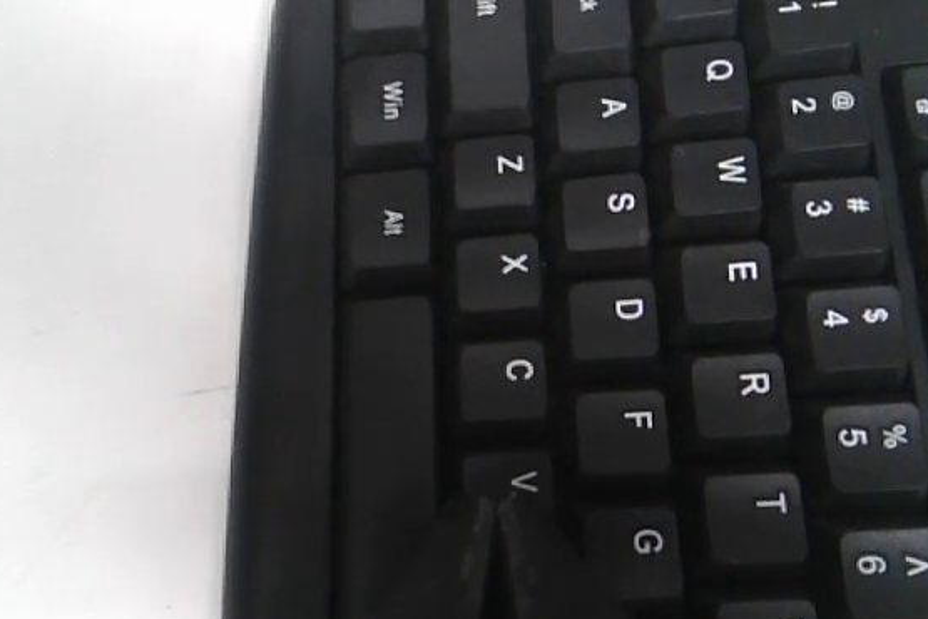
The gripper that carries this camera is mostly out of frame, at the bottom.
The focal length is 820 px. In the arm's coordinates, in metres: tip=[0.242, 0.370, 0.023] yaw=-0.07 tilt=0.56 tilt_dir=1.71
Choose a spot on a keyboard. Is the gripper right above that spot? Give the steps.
Keyboard: at (657, 268)
Going straight down, the gripper lands at: (499, 596)
Offset right in the image ≈ 0.025 m
Offset up in the image ≈ 0.054 m
Image right, in the arm's axes = (cos(yaw), sin(yaw)) = (cos(-0.07), sin(-0.07)) = (0.998, -0.070)
Image up, in the arm's axes = (-sin(yaw), cos(yaw)) = (0.070, 0.998)
Move = offset right · image right + offset up · image up = 0.025 · (0.998, -0.070) + 0.054 · (0.070, 0.998) = (0.029, 0.052) m
Target = tip + move = (0.242, 0.370) + (0.029, 0.052) = (0.271, 0.422) m
Length of the move = √(0.029² + 0.052²) = 0.060 m
Lined up (within 0.02 m)? 0.060 ≥ 0.02, so no
